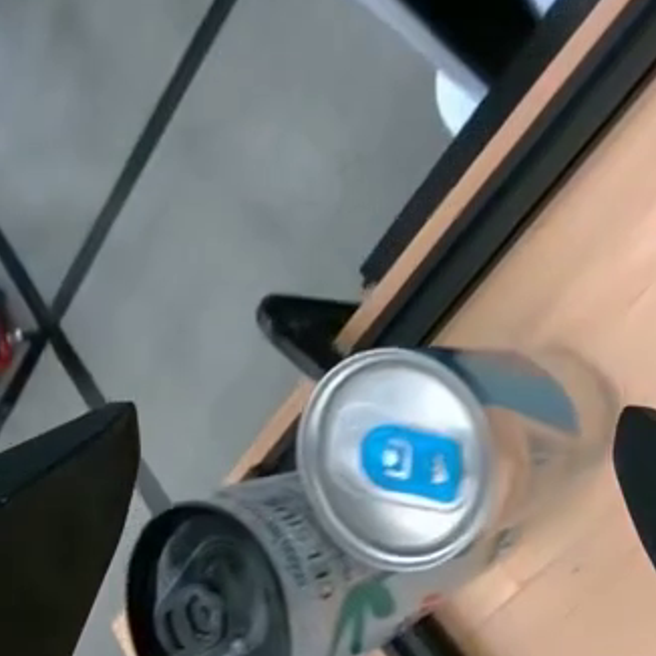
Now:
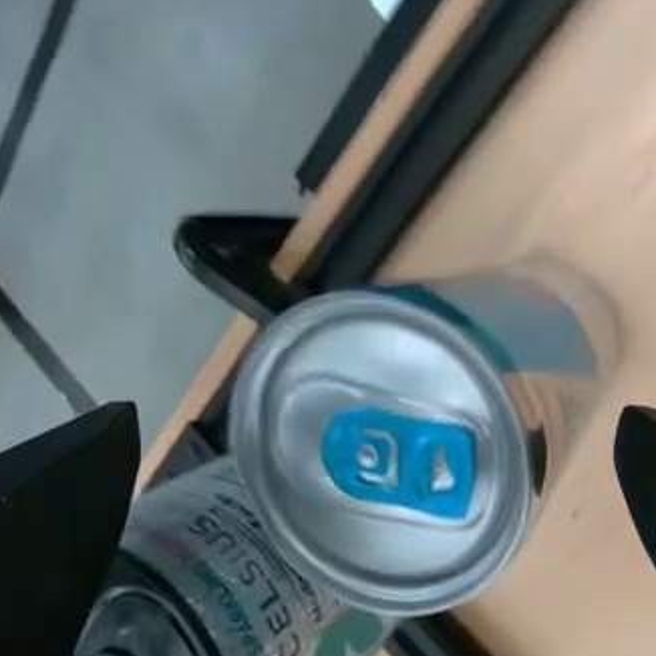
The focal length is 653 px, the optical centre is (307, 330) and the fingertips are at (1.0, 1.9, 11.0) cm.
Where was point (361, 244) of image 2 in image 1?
[407, 328]
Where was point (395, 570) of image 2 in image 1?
[404, 543]
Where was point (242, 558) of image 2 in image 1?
[298, 525]
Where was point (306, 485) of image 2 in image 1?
[346, 481]
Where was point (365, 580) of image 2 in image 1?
[382, 551]
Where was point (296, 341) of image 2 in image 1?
[347, 378]
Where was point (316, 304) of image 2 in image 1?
[363, 356]
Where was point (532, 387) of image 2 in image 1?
[502, 417]
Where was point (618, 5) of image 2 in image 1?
[623, 156]
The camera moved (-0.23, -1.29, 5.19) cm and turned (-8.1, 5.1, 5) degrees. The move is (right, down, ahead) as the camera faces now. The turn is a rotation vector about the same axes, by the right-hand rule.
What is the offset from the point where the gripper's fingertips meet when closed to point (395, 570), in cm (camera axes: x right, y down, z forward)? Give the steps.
In image 1: (404, 543)
Lens distortion: small
Corrected for the turn = (404, 543) rotated by (8.1, -5.1, -5) degrees = (356, 437)
Parallax in y = 437 − 570 = -133 px
Pixels from centre = 437 − 330 = 107 px
Depth = (focal length × move down − pixels from centre × move ahead) / parallax = (653 × (-1.29) − 107 × 5.19) / (-133) = (-842.37 − 555.33) / (-133) = -1397.7 / (-133) = 10.5 cm
Right of the camera = (x − centre x) × depth / focal length = (395 − 307) × 10.5 / 653 = 1.4 cm
Down from the camera = (y − centre y) × depth / focal length = (570 − 330) × 10.5 / 653 = 3.9 cm
From the fingertips = (right, down, depth) − fingertips = (1.4, 3.9, 10.5) − (1.0, 1.9, 11.0) = (0.4, 2.0, -0.5) cm
Between the fingers? maybe
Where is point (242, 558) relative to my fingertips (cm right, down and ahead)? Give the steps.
In image 1: (298, 525)
Lens distortion: small
Corrected for the turn = (298, 525) rotated by (8.1, -5.1, -5) degrees = (253, 431)
Parallax in y = 431 − 558 = -127 px
Pixels from centre = 431 − 330 = 101 px
Depth = (focal length × move down − pixels from centre × move ahead) / parallax = (653 × (-1.29) − 101 × 5.19) / (-127) = (-842.37 − 524.19) / (-127) = -1366.56 / (-127) = 10.8 cm
Right of the camera = (x − centre x) × depth / focal length = (242 − 307) × 10.8 / 653 = -1.1 cm
Down from the camera = (y − centre y) × depth / focal length = (558 − 330) × 10.8 / 653 = 3.8 cm
From the fingertips = (right, down, depth) − fingertips = (-1.1, 3.8, 10.8) − (1.0, 1.9, 11.0) = (-2.1, 1.9, -0.2) cm
Between the fingers? maybe
